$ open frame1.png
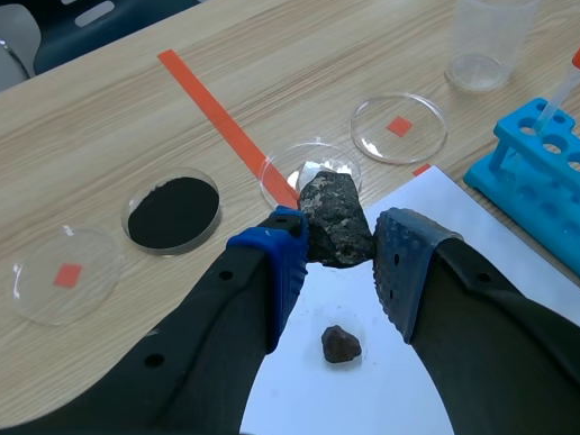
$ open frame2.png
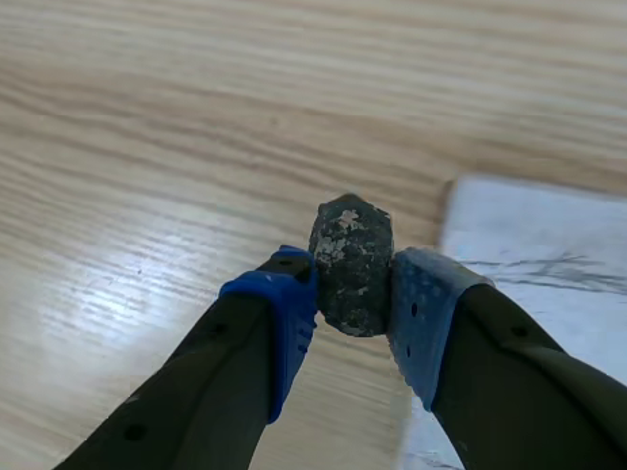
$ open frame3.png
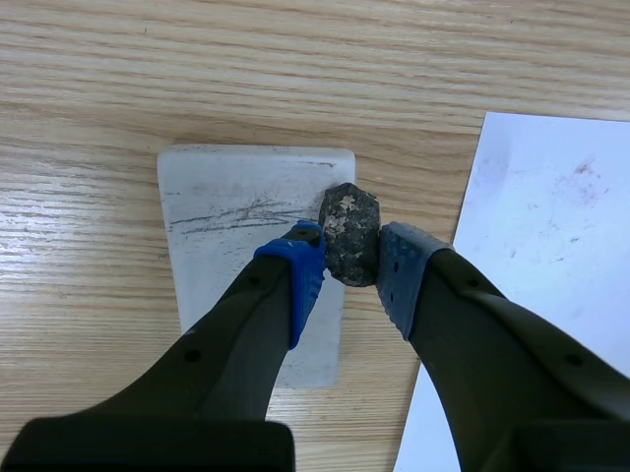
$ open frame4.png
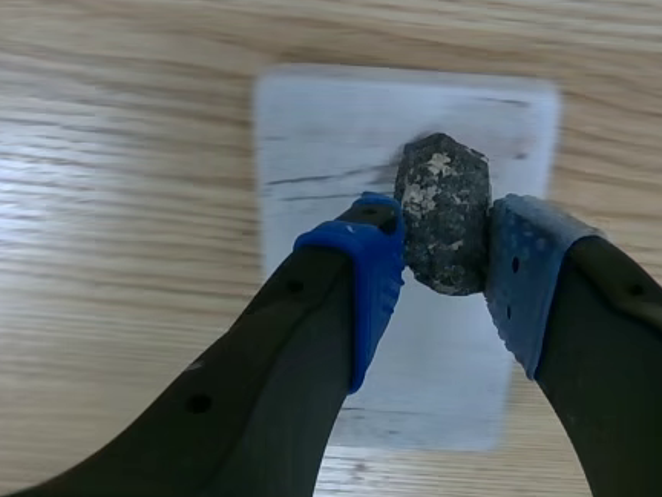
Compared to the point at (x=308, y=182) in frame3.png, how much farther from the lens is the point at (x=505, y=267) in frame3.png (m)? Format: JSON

{"result_m": 0.037}

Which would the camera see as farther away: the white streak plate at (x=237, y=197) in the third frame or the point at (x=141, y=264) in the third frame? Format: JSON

{"result": "point at (x=141, y=264) in the third frame"}

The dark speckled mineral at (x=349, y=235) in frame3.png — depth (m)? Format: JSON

{"result_m": 0.138}

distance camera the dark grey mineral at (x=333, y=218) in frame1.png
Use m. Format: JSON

{"result_m": 0.140}

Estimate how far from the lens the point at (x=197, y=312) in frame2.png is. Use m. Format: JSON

{"result_m": 0.193}

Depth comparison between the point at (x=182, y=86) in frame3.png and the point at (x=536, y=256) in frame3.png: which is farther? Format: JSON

{"result": "point at (x=536, y=256) in frame3.png"}

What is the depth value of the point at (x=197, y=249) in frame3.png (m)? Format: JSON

{"result_m": 0.129}

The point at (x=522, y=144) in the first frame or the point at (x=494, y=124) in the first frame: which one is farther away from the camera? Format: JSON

{"result": "point at (x=494, y=124) in the first frame"}

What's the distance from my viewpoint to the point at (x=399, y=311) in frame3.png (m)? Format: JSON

{"result_m": 0.130}

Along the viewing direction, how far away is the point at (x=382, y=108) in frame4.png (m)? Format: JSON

{"result_m": 0.117}

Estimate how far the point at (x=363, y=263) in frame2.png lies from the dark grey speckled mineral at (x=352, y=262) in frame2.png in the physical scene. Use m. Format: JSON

{"result_m": 0.003}

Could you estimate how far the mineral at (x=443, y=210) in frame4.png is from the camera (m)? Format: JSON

{"result_m": 0.136}

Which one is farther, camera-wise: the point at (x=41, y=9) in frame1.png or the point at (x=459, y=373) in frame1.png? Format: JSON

{"result": "point at (x=41, y=9) in frame1.png"}

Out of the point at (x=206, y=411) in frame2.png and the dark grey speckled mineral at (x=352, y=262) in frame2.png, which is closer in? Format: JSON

{"result": "point at (x=206, y=411) in frame2.png"}

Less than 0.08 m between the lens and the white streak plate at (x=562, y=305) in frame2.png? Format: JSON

{"result": false}

